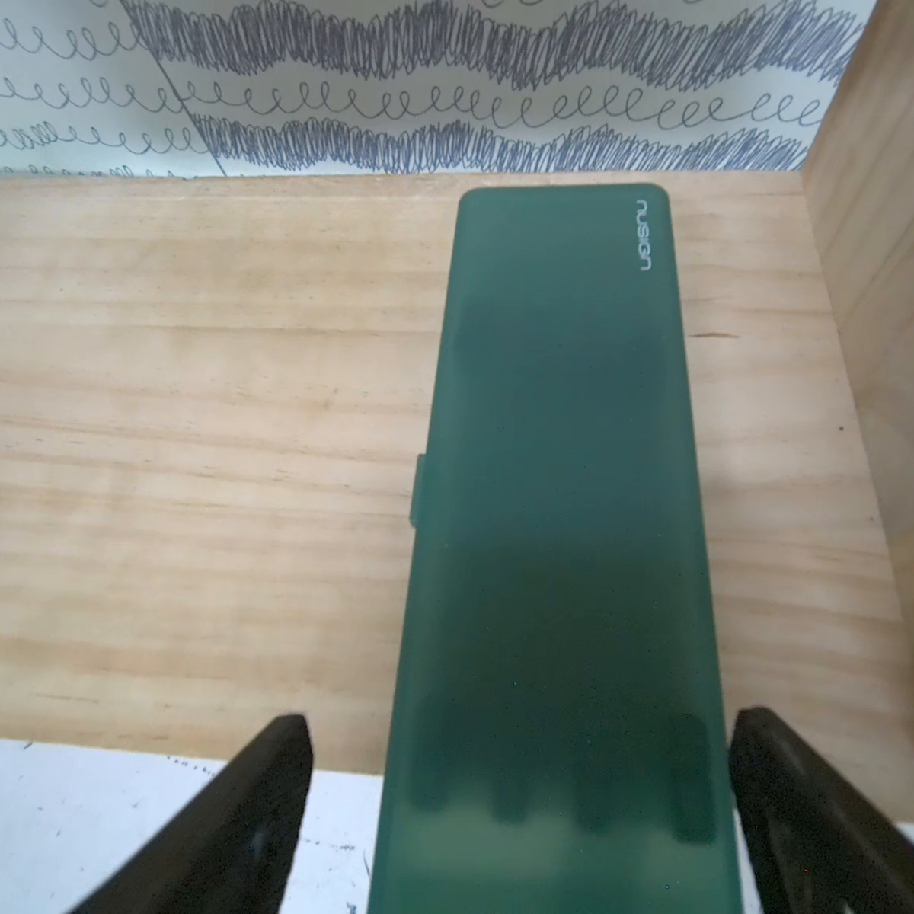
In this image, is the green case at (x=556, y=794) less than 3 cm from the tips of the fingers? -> Yes
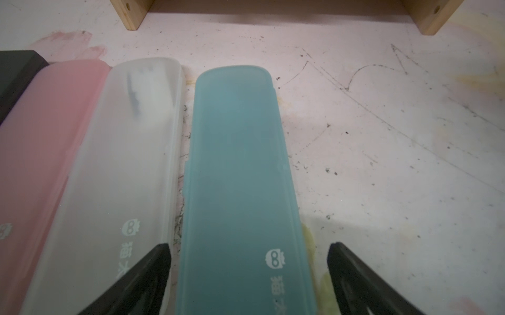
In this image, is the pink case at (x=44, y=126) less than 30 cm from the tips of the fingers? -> Yes
